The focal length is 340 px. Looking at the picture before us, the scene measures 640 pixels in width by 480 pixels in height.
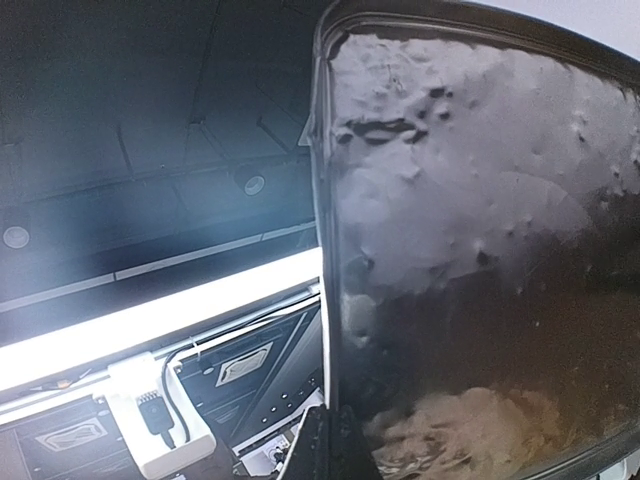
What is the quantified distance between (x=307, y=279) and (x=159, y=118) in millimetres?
2103

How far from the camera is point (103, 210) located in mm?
1963

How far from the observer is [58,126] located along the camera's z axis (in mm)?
1613

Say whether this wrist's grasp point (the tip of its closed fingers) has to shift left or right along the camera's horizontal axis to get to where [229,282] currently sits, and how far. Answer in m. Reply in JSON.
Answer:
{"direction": "left", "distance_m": 0.150}

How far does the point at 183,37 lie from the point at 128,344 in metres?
2.29

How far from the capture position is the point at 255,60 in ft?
7.95

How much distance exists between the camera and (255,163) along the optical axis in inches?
100.60

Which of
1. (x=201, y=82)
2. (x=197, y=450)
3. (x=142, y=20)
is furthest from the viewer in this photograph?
(x=201, y=82)

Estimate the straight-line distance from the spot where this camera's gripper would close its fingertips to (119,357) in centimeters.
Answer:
42.7

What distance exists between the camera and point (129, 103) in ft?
6.26

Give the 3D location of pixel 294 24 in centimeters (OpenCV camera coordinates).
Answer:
(-26.0, -180.4, 248.6)

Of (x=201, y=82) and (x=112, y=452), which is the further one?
(x=112, y=452)

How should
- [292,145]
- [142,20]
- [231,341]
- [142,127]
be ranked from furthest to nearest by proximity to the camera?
[292,145], [142,127], [142,20], [231,341]

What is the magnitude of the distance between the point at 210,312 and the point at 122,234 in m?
2.02

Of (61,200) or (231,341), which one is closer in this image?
(231,341)

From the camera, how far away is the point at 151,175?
2.18 metres

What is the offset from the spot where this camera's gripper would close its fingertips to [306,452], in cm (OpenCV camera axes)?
(-0.6, -0.6, -2.6)

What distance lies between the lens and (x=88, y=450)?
9.925 ft

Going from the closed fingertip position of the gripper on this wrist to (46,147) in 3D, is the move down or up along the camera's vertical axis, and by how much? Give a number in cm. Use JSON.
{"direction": "up", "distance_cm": 62.6}

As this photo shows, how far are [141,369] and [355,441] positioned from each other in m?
0.44

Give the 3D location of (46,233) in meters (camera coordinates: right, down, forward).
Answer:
(-1.835, -0.025, 1.712)

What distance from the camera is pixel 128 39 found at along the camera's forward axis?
1692 millimetres

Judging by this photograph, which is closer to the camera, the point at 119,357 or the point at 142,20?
the point at 119,357

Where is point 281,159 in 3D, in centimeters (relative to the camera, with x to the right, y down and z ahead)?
(-35.3, -62.9, 268.4)

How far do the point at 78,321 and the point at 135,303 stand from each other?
0.296 ft

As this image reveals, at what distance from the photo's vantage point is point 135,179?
6.881ft

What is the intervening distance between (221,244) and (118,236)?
0.80 m
